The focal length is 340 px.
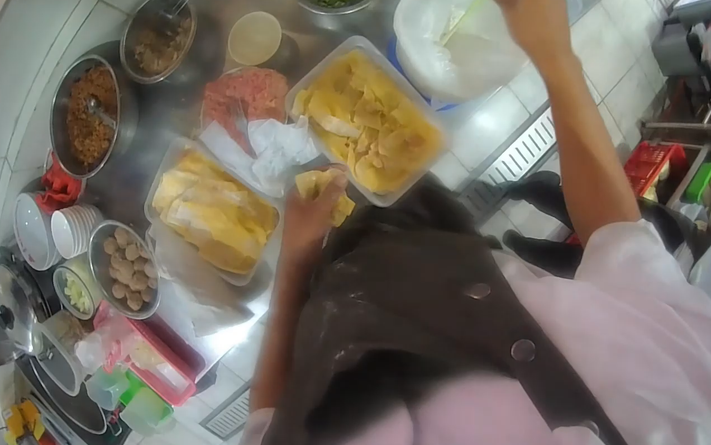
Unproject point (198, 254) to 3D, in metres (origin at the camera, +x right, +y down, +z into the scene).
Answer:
(-0.283, 0.061, 0.570)

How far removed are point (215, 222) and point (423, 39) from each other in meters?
0.432

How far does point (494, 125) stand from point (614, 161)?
4.215 ft

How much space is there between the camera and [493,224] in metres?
1.683

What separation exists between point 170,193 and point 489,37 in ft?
1.885

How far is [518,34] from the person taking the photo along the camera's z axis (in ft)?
0.951

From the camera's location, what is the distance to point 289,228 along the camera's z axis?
421 mm

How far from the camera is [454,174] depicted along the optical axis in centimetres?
140.7

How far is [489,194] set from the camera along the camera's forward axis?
5.105 ft

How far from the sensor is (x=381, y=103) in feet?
1.717

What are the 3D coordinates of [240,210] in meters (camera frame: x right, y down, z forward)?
(-0.196, -0.016, 0.559)

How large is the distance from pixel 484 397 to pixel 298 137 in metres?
0.384

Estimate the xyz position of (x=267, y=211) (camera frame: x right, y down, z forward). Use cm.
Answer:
(-15.5, -1.6, 59.0)

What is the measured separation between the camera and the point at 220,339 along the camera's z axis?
70.0cm

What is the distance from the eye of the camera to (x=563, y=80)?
0.286 metres

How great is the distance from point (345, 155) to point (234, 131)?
0.618 ft

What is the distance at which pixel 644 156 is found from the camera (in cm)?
123.5

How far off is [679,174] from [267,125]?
179.6 cm
